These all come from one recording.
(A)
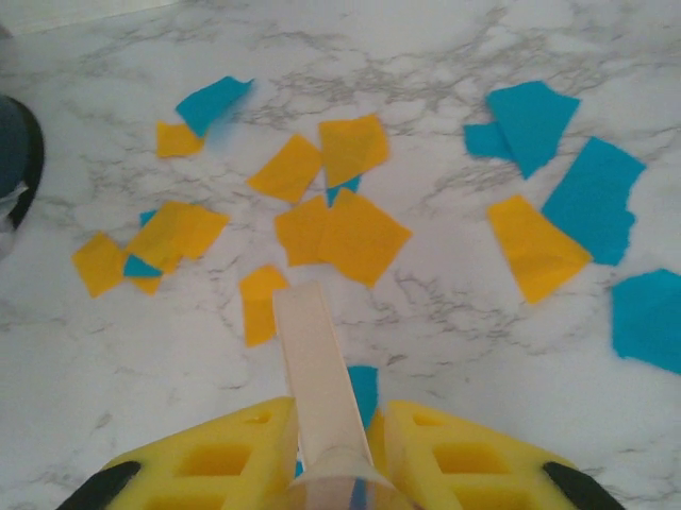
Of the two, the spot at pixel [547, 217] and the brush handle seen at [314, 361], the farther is the spot at pixel [547, 217].
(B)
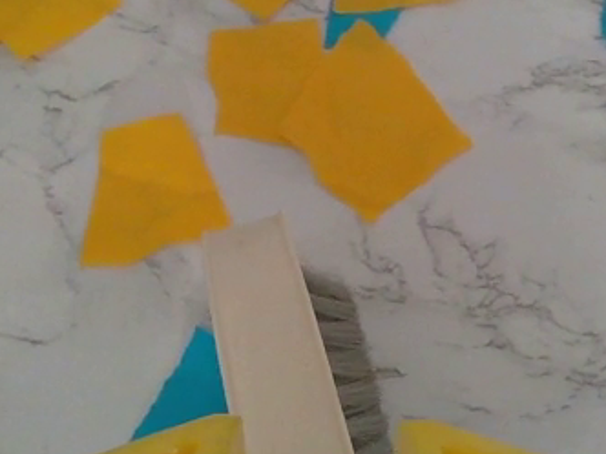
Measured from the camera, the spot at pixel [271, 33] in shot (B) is 28.6 centimeters away.
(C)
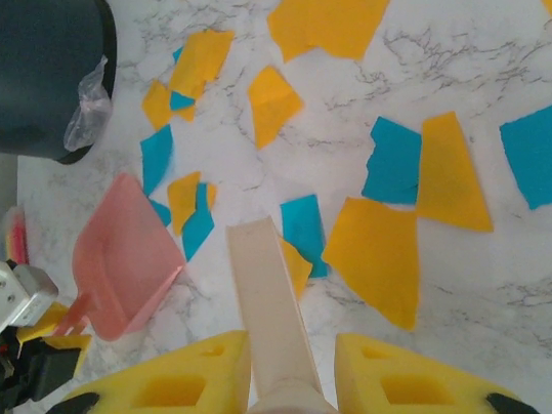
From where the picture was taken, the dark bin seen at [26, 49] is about 42.0 centimeters away.
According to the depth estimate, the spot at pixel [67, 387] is 52.4 centimeters from the camera.
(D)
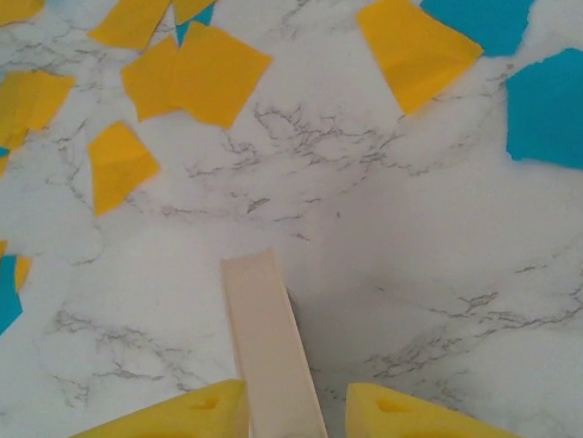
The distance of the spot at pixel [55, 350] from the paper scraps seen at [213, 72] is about 20.2 centimeters.
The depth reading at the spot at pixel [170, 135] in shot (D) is 30.4 centimeters.
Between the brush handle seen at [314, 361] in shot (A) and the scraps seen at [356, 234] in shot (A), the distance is 18.4 centimeters.
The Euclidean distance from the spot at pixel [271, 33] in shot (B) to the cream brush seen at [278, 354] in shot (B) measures 17.2 centimeters.
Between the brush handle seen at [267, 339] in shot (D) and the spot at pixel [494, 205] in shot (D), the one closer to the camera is the brush handle seen at [267, 339] in shot (D).
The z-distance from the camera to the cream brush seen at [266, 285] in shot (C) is 15.8 centimeters.
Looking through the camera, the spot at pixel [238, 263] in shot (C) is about 16.7 centimeters away.
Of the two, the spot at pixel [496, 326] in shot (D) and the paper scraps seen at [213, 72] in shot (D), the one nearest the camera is the spot at pixel [496, 326] in shot (D).
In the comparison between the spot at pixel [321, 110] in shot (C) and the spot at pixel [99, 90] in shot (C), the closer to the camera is the spot at pixel [321, 110] in shot (C).
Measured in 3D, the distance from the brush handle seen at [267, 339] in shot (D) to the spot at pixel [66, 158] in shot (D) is 24.0 centimeters.
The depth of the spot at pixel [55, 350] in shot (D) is 29.0 centimeters.
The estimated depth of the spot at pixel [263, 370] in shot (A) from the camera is 30.4 centimeters.
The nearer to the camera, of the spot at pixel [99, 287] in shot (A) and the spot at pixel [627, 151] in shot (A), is the spot at pixel [627, 151] in shot (A).
